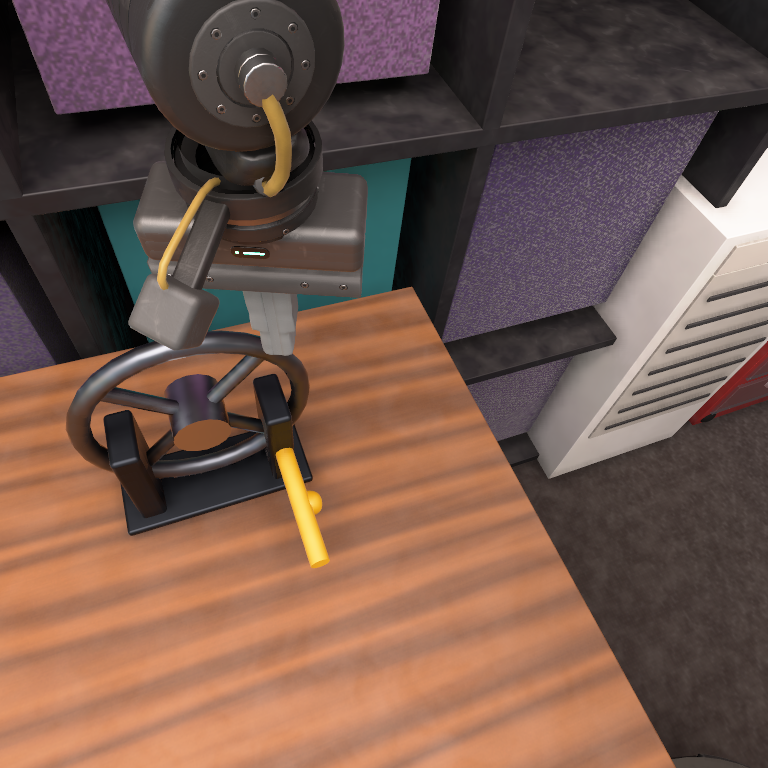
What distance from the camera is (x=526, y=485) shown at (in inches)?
58.32

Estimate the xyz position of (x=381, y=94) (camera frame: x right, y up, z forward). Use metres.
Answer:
(-0.003, 0.306, 0.619)

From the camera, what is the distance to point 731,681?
1.260 m

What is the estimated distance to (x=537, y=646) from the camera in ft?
1.640

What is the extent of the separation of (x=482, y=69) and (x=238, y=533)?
1.643ft

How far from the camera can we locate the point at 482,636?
1.642 ft

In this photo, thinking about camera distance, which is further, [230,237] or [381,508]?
[381,508]

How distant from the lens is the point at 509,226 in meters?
0.832

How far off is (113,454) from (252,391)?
192mm

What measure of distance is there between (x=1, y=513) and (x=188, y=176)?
1.382 feet

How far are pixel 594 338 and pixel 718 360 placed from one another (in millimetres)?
331

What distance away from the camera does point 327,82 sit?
0.215 meters

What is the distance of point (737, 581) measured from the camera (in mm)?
1389

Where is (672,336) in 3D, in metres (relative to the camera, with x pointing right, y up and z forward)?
(0.514, 0.085, 1.042)

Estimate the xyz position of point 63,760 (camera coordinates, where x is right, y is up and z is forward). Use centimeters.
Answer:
(-23.3, -27.3, 42.5)

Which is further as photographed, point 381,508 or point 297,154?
point 381,508

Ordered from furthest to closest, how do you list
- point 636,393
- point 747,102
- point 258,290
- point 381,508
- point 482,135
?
1. point 636,393
2. point 747,102
3. point 482,135
4. point 381,508
5. point 258,290

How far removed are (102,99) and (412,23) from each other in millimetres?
287

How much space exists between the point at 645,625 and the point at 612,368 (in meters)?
0.608

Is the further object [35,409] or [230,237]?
[35,409]

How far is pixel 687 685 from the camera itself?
4.090ft

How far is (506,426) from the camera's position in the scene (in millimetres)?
1431

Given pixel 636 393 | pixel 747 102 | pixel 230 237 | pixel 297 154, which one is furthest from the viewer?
pixel 636 393
